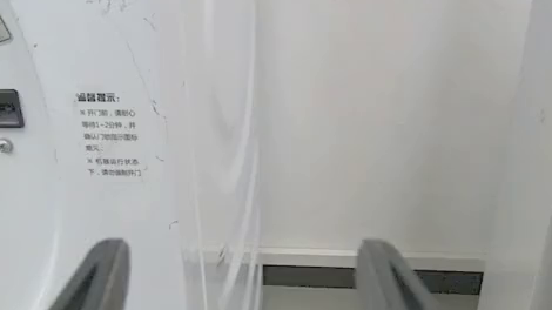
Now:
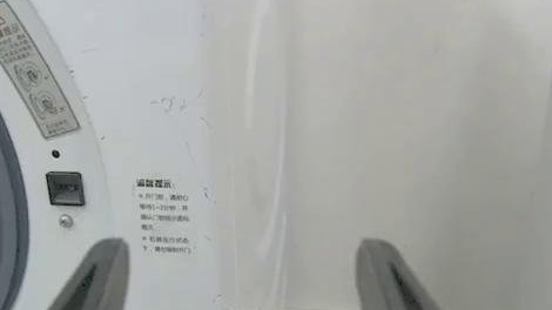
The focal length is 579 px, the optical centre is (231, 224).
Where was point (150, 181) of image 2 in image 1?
[92, 95]
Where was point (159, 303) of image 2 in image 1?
[110, 233]
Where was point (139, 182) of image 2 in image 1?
[79, 97]
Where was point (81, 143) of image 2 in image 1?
[14, 55]
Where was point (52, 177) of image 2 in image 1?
out of view
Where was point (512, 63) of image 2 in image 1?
out of view
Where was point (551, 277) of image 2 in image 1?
[528, 205]
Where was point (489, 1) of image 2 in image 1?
out of view
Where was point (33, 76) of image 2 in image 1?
out of view
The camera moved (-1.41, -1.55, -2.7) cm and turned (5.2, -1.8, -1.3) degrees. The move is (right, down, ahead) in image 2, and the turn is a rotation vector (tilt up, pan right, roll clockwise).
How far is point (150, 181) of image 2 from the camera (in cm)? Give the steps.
Match in image 1: (92, 95)
Lens distortion: small
Corrected for the turn = (92, 95) rotated by (-5.2, 1.8, 1.3) degrees = (115, 147)
Shift in x = 115 − 150 = -35 px
Pixels from centre = 115 − 231 = -116 px
Depth = (focal length × move right − pixels from centre × move ahead) / shift = (579 × (-1.41) − (-116) × (-2.7)) / (-35) = (-816.39 − 313.2) / (-35) = -1129.59 / (-35) = 32.3 cm
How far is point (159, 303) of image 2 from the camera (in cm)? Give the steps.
Match in image 1: (110, 233)
Lens distortion: small
Corrected for the turn = (110, 233) rotated by (-5.2, 1.8, 1.3) degrees = (128, 283)
Shift in x = 128 − 159 = -31 px
Pixels from centre = 128 − 231 = -103 px
Depth = (focal length × move right − pixels from centre × move ahead) / shift = (579 × (-1.41) − (-103) × (-2.7)) / (-31) = (-816.39 − 278.1) / (-31) = -1094.49 / (-31) = 35.3 cm
